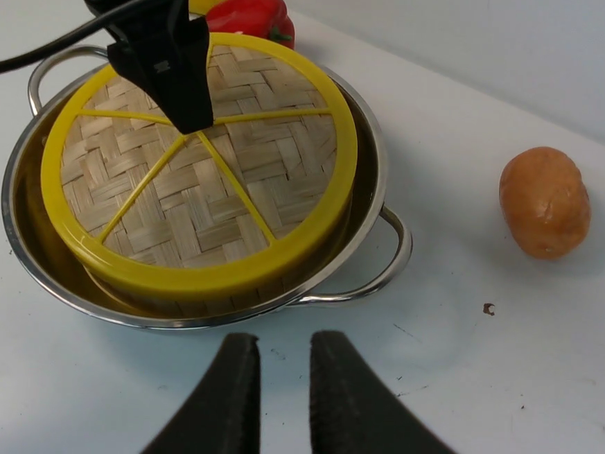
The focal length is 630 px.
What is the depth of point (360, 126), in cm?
48.3
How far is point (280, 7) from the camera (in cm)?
59.4
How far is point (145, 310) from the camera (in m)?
0.437
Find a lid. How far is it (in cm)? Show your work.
Location: (189, 213)
Edges: (50, 218), (352, 124)
Apparent size = sqrt((352 - 50)^2 + (218 - 124)^2) = 316 px
Physical size: about 22.1 cm
Distance from the camera = focal length * physical size / apparent size = 630 * 22.1 / 316 = 44.1 cm
